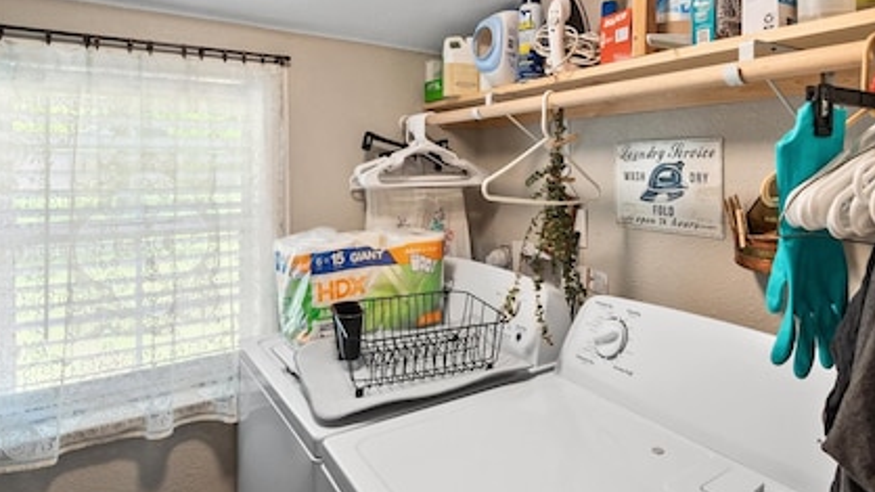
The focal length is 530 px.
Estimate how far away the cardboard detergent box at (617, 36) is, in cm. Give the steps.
Edges: (614, 12), (616, 61)
Actual size ≈ 11.6 cm
Apparent size = √((616 - 614)² + (61 - 12)²) = 49 px
Distance from the camera = focal length × actual size / apparent size = 530 × 11.6 / 49 = 125.5 cm
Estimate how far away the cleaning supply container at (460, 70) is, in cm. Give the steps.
Edges: (459, 35), (461, 98)
Actual size ≈ 21.7 cm
Apparent size = √((461 - 459)² + (98 - 35)²) = 63 px
Distance from the camera = focal length × actual size / apparent size = 530 × 21.7 / 63 = 182.6 cm
